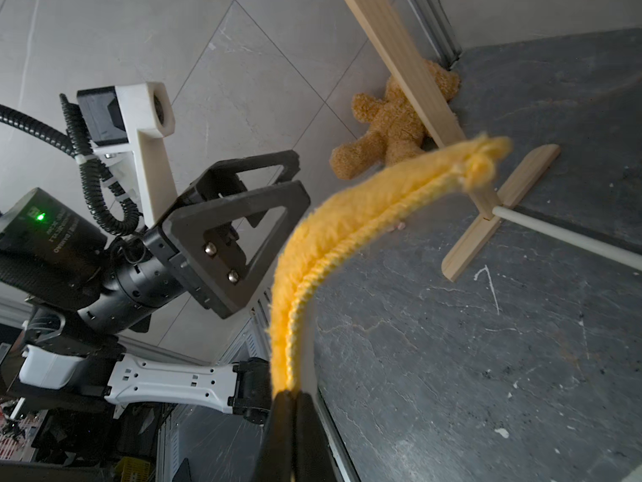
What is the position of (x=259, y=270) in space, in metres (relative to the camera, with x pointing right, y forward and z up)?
(-0.039, 0.174, -0.017)

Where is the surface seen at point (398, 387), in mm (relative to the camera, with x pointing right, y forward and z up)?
(112, 436, -205)

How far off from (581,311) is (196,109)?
65.4 cm

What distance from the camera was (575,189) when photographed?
399 mm

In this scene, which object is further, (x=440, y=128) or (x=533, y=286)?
(x=533, y=286)

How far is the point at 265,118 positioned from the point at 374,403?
1.788 ft

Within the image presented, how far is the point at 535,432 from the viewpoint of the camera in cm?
32.1

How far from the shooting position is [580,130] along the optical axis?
0.427 meters

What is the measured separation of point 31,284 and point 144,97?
5.57 inches

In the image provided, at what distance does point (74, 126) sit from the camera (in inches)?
6.20

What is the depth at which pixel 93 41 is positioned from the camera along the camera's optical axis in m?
0.445

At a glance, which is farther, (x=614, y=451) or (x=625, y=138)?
(x=625, y=138)

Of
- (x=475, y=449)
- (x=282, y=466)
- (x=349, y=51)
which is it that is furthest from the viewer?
(x=349, y=51)

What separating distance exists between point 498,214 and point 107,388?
0.639 m

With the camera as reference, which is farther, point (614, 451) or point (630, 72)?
point (630, 72)

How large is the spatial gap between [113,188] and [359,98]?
553 mm

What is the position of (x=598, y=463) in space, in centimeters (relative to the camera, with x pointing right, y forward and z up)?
(25.3, 28.5, -19.1)

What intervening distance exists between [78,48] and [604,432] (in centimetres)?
83.0

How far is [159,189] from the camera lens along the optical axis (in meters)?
0.188

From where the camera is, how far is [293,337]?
92mm

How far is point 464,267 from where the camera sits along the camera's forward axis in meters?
0.447

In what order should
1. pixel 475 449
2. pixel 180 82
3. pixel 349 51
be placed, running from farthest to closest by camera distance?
1. pixel 349 51
2. pixel 180 82
3. pixel 475 449

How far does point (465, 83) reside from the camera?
0.620m
